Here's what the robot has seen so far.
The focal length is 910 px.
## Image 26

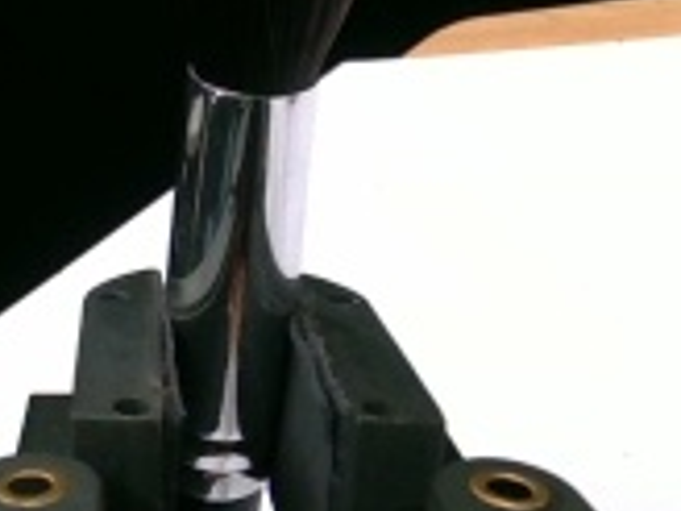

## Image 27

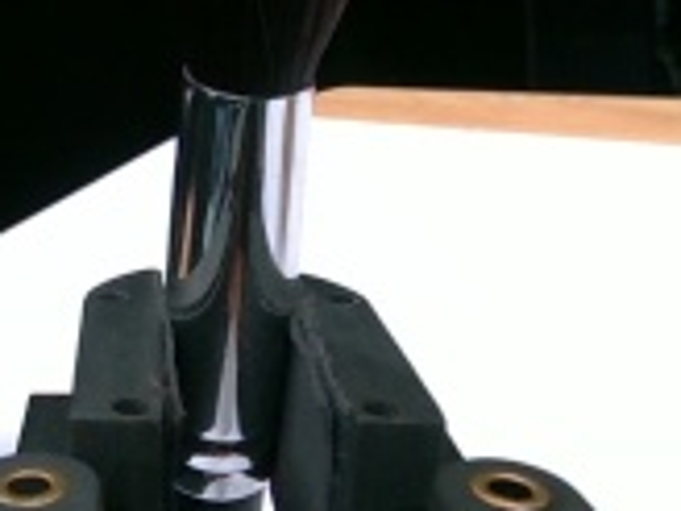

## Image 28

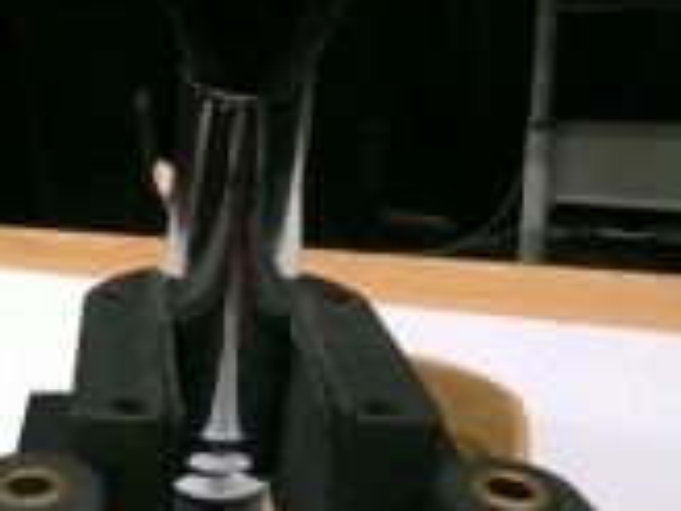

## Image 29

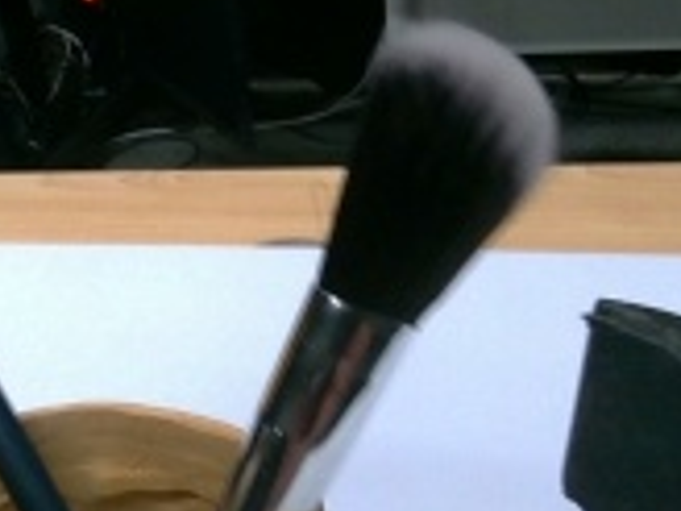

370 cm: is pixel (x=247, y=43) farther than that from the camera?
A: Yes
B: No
B
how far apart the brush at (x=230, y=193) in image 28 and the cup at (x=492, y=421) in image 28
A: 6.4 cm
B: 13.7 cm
B
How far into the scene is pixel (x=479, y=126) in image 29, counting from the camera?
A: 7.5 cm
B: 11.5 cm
B
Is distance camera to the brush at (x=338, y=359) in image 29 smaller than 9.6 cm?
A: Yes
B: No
B
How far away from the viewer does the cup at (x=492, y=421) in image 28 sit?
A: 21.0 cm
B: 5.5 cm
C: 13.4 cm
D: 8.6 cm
A
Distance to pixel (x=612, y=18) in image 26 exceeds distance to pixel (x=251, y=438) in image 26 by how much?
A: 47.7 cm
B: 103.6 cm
A
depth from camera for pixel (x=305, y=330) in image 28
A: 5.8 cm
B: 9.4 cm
B
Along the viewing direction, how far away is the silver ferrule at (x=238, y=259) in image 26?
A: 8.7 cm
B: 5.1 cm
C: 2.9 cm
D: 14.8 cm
A
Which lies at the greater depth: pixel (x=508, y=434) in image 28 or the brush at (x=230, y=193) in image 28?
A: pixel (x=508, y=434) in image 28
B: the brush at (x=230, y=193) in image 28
A
